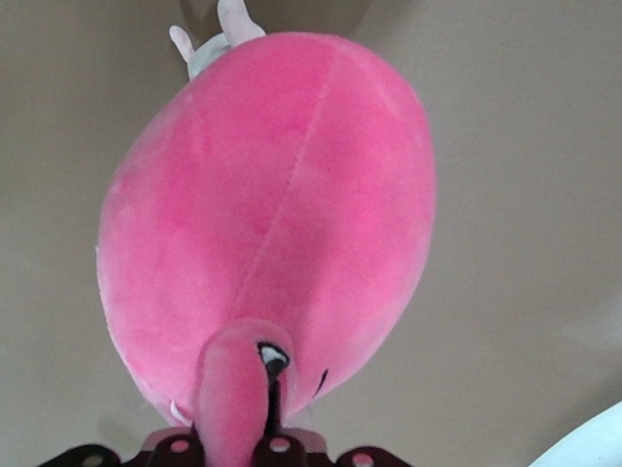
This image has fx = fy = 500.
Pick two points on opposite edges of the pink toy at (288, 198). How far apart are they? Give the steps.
Physical size ≈ 15.8 cm
Opposite edges: (150, 401), (383, 60)
Size in pixels = √((383 − 150)² + (401 − 60)²) = 413 px
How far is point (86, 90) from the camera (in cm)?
52.8
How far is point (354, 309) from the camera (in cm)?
17.4
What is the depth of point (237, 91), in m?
0.18
